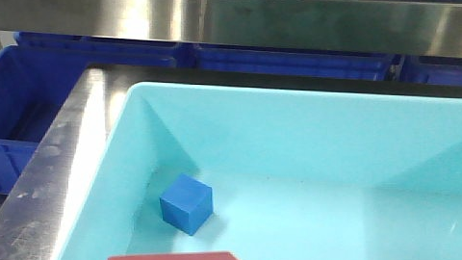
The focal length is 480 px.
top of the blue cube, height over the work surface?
4.0 centimeters

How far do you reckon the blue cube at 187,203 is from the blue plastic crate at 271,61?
74.5 centimeters

